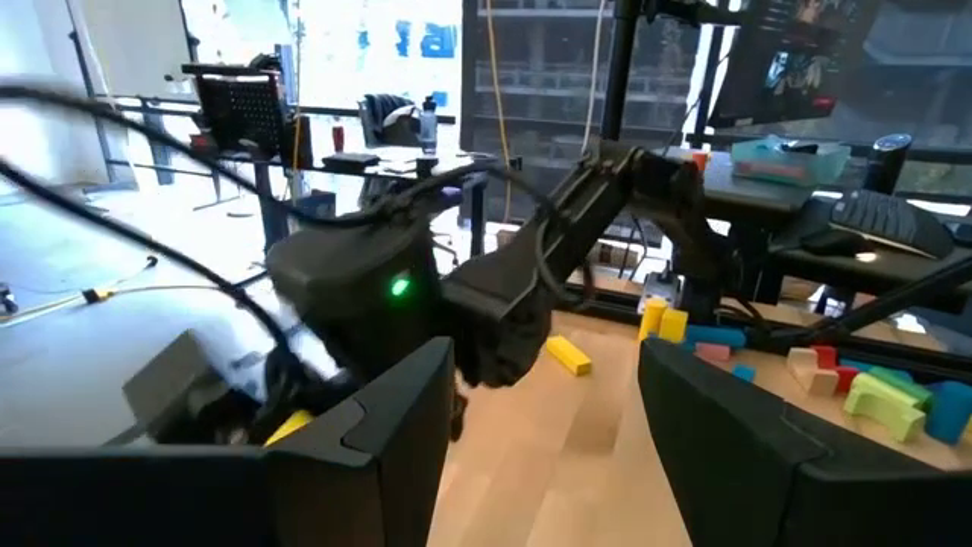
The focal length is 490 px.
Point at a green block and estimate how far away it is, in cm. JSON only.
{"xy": [886, 374], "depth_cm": 57.6}
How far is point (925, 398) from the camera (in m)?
0.532
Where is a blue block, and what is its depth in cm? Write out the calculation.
Pixel: (946, 423)
Edge pixels: (947, 442), (950, 382)
Apparent span = sqrt((950 - 947)^2 + (442 - 382)^2) = 60 px
Actual span: about 6.4 cm
Depth = focal length * actual span / apparent span = 490 * 6.4 / 60 = 52.3 cm
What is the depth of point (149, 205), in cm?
388.9
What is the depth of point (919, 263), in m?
0.822
